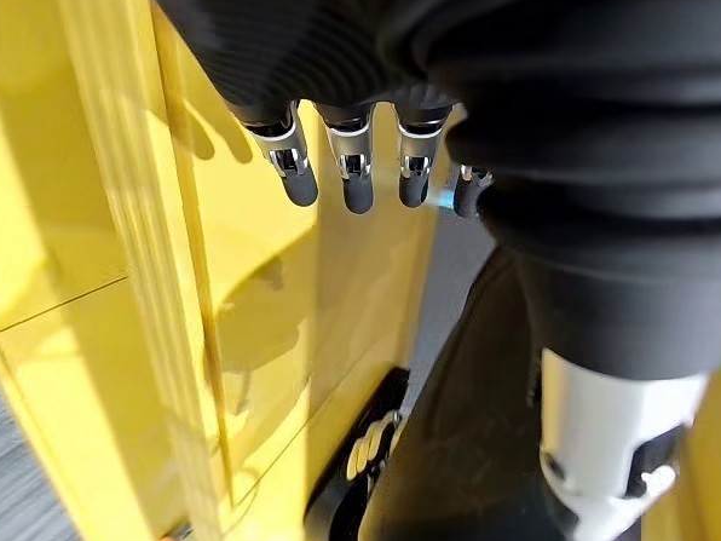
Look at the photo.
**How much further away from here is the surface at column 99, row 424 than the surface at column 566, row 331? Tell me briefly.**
by 55.0 cm

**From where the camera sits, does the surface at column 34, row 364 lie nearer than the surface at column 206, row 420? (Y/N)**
N.

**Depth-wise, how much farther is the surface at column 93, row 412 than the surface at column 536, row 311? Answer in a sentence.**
It's 53.3 cm deeper.

